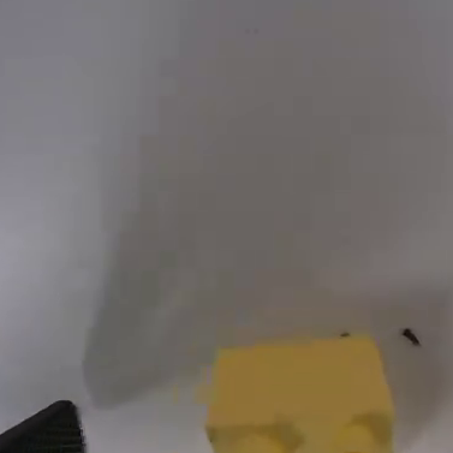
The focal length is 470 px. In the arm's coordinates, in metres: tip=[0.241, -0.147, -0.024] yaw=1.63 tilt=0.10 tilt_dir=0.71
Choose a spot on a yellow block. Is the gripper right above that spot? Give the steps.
Yellow block: at (300, 400)
Spot straight below the gripper: (286, 424)
Gap right in the image ≈ 0.002 m
Gap up in the image ≈ 0.018 m
Image right, in the arm's axes = (cos(yaw), sin(yaw)) = (cos(1.63), sin(1.63)) = (-0.059, 0.998)
Image up, in the arm's axes = (-sin(yaw), cos(yaw)) = (-0.998, -0.059)
Move = gap right * image right + gap up * image up = 0.002 * (-0.059, 0.998) + 0.018 * (-0.998, -0.059) = (-0.018, 0.001) m
New position = tip + move = (0.241, -0.147) + (-0.018, 0.001) = (0.223, -0.146) m
Length of the move = sqrt((-0.018)^2 + 0.001^2) = 0.018 m
Lined up (within 0.02 m)? 0.018 < 0.02, so yes
